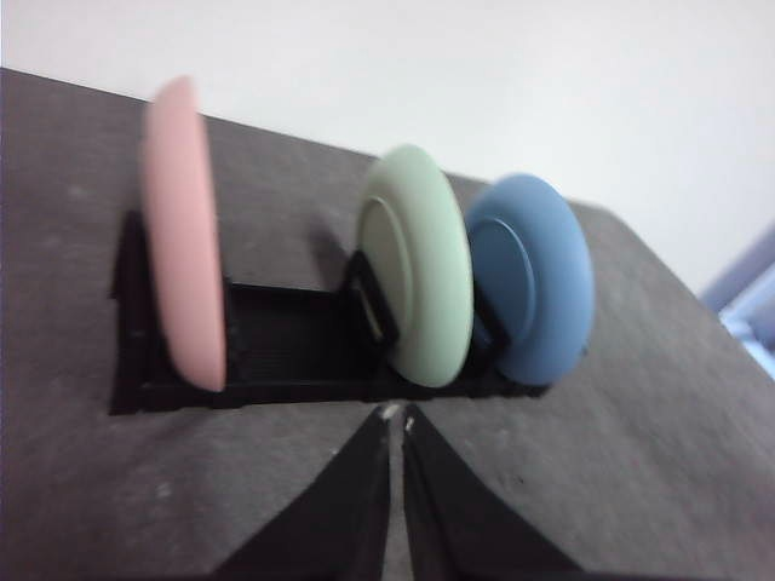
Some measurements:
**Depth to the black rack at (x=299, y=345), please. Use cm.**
47.0 centimeters

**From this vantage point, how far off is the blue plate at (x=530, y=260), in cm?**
44.5 centimeters

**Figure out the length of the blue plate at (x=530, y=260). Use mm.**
179 millimeters

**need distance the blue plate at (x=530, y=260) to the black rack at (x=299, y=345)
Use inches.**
8.1 inches

